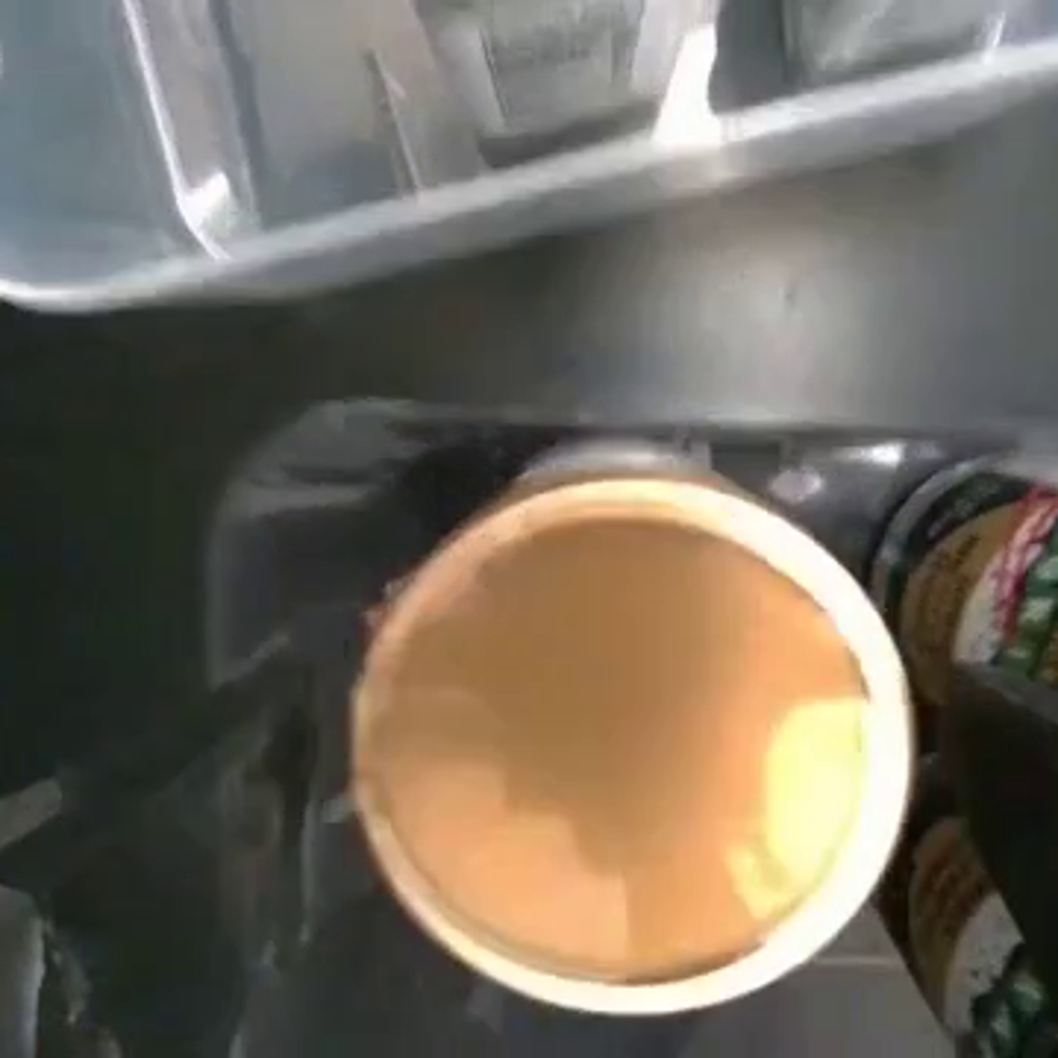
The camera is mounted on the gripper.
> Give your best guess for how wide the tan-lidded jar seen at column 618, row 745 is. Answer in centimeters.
5.6 cm
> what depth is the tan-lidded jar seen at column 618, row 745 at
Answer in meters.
0.095 m
